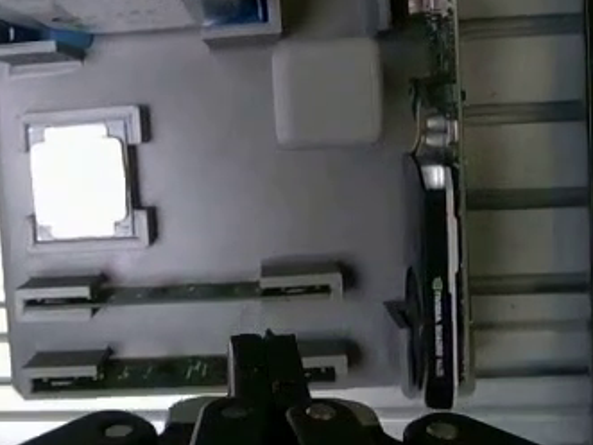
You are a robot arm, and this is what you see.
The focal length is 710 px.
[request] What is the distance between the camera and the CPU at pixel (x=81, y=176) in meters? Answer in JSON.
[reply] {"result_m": 0.307}
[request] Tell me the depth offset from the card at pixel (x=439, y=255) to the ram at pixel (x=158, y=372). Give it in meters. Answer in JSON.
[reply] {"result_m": 0.067}
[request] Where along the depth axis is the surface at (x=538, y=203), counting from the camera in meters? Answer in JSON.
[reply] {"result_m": 0.338}
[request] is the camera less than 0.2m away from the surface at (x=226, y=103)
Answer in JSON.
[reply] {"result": false}
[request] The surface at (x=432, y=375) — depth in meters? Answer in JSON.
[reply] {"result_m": 0.266}
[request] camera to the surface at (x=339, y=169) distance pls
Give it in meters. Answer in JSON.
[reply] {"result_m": 0.323}
